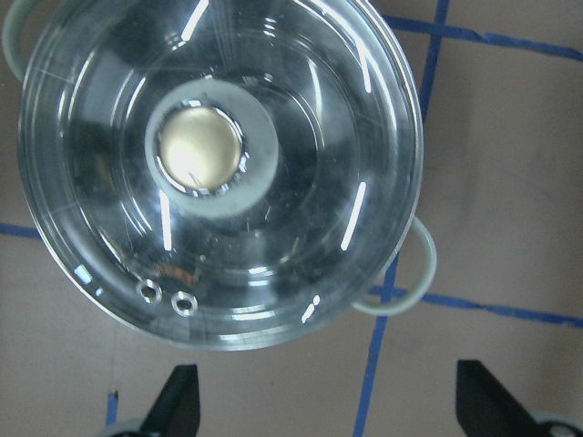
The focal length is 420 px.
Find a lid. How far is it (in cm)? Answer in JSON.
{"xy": [221, 152], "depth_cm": 19.6}
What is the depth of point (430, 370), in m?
0.412
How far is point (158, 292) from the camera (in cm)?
28.3
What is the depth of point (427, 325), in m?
0.406
